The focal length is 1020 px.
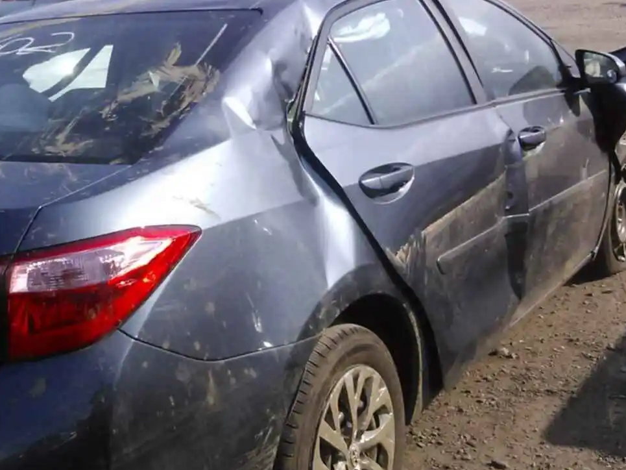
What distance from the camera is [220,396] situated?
2.42 m

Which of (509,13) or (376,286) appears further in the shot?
(509,13)

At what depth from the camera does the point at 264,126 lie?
2807 mm

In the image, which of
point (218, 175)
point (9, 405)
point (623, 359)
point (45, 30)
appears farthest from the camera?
point (623, 359)

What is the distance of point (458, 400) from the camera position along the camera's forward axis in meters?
4.18

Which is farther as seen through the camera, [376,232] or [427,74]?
[427,74]

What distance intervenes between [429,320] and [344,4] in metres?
1.08

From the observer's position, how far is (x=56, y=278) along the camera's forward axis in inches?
86.1

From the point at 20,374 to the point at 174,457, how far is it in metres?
0.42

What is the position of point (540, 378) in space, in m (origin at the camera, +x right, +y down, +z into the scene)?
(0.94, 0.60, 4.34)

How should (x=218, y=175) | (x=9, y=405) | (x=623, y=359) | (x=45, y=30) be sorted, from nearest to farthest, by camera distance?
1. (x=9, y=405)
2. (x=218, y=175)
3. (x=45, y=30)
4. (x=623, y=359)

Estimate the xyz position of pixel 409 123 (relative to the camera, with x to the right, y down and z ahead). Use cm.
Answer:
(31, -37, 342)

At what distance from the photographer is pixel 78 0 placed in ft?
12.5

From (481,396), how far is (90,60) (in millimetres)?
2133

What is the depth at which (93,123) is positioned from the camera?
8.89 ft

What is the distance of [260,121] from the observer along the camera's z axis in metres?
2.80

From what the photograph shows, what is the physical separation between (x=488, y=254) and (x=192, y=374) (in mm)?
1642

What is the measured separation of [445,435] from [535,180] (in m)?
1.06

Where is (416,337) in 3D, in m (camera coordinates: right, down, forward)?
(0.32, 0.33, 3.25)

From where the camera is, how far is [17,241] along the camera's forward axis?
2.19m

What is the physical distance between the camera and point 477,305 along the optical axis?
11.9 feet

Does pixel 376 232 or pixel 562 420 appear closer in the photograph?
pixel 376 232

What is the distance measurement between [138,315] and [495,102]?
7.00 feet
